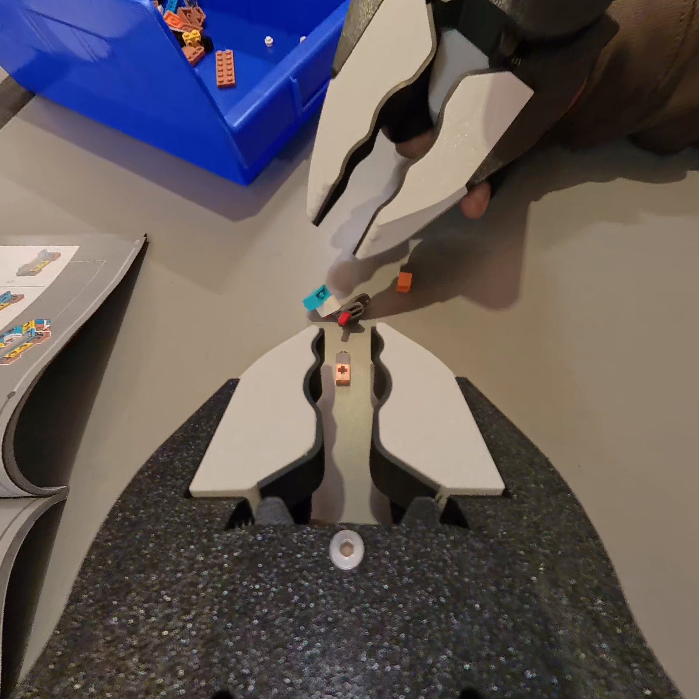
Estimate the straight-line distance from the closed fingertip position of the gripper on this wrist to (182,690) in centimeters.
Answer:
12.1

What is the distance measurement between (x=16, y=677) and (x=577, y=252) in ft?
1.212

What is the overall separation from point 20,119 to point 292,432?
40.7cm

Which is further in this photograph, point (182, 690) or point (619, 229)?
point (619, 229)

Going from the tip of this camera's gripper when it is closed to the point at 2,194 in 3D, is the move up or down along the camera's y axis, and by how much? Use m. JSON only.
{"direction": "up", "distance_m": 0.113}

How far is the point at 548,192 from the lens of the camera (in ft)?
0.701

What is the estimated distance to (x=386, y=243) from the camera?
0.140m

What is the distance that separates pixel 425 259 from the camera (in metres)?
0.198

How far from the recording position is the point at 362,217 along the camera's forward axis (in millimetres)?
212

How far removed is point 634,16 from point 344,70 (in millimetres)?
173

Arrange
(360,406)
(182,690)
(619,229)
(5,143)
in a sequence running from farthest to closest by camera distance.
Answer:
(5,143) > (619,229) > (360,406) > (182,690)

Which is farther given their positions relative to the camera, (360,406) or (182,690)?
(360,406)

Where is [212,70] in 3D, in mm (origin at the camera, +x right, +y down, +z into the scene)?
(-129, -262, 275)

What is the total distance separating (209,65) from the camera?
0.277 metres

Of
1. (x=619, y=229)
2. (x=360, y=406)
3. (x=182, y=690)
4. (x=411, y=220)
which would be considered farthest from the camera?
(x=619, y=229)

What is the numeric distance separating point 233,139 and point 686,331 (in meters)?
0.292

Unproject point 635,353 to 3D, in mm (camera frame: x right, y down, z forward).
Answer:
(166, 2, 170)

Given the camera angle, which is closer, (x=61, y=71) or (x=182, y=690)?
(x=182, y=690)

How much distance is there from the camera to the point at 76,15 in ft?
0.503

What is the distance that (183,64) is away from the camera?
14.3cm

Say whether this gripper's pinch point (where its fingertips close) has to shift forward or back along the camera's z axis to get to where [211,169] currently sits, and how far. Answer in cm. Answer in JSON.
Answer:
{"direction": "forward", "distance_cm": 8.1}

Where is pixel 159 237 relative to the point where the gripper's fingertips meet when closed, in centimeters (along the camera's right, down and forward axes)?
(-13.6, -7.2, 6.8)

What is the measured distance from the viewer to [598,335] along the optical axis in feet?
0.572

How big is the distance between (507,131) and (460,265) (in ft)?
0.274

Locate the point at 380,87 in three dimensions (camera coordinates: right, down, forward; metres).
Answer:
(0.013, -0.107, 0.120)

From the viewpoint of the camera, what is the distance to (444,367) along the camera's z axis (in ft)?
0.325

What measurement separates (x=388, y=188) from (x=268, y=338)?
0.145m
